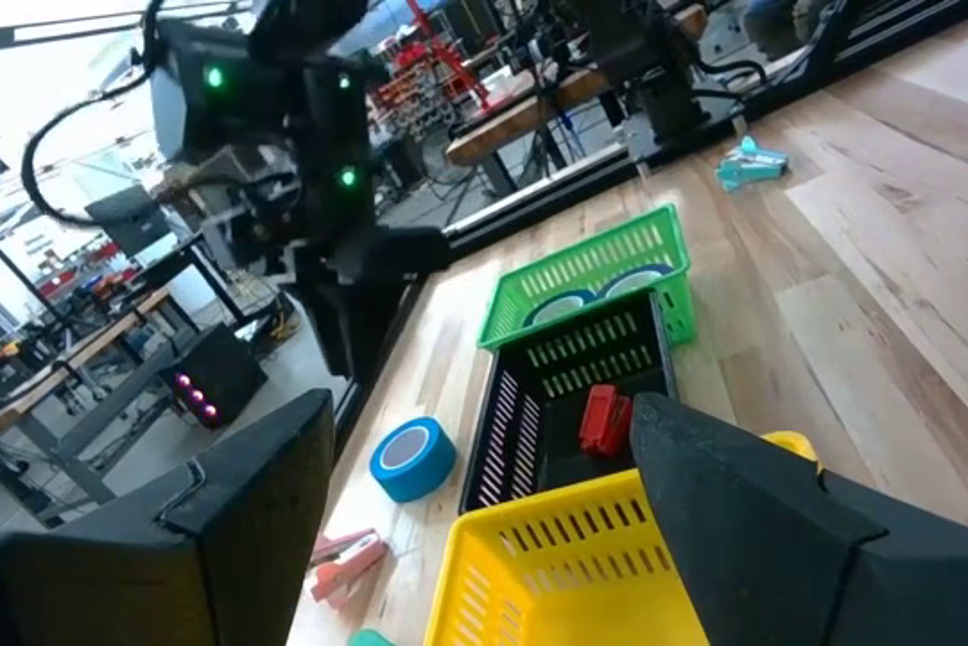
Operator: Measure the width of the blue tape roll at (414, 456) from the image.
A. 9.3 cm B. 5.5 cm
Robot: B. 5.5 cm
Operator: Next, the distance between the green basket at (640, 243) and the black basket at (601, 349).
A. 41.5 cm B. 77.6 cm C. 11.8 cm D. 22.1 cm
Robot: C. 11.8 cm
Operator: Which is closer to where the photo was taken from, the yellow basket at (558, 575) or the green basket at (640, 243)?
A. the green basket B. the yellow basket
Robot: B. the yellow basket
